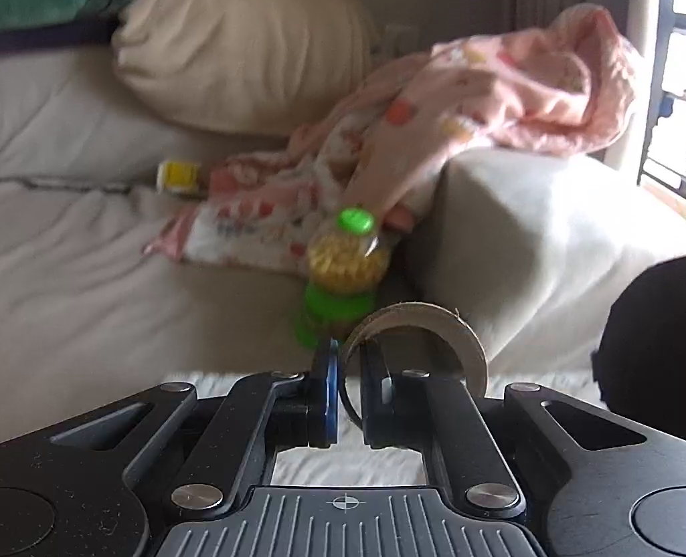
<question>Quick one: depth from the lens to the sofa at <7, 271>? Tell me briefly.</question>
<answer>Its depth is about 555 mm.</answer>
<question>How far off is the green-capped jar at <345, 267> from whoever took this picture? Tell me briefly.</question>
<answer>Close to 492 mm.</answer>
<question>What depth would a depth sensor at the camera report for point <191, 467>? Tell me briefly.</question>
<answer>Somewhere near 68 mm.</answer>
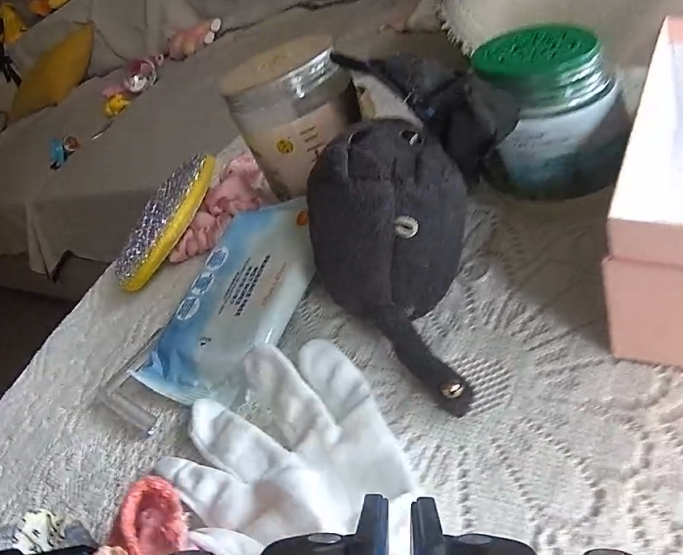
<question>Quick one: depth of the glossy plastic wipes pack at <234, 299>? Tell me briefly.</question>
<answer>Its depth is about 318 mm.</answer>
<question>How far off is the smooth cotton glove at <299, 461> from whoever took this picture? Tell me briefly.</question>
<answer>Close to 234 mm.</answer>
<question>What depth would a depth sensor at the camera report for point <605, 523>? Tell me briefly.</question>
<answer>Somewhere near 172 mm.</answer>
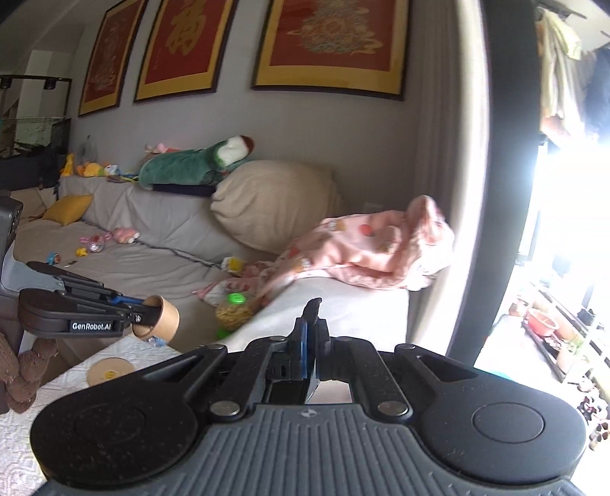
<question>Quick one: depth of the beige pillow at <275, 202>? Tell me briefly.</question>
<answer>Its depth is about 957 mm.</answer>
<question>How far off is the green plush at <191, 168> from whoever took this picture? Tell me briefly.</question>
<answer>Close to 996 mm.</answer>
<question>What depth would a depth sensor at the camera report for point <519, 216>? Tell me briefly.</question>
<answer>Somewhere near 676 mm.</answer>
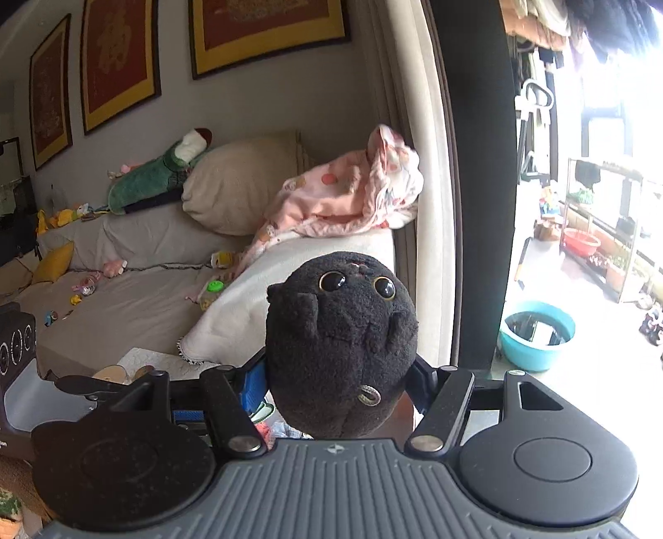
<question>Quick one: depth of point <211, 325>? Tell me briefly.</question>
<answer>Its depth is about 421 mm.</answer>
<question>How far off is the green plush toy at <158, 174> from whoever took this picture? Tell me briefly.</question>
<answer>Close to 945 mm.</answer>
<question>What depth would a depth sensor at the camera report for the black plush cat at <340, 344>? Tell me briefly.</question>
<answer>Somewhere near 98 mm.</answer>
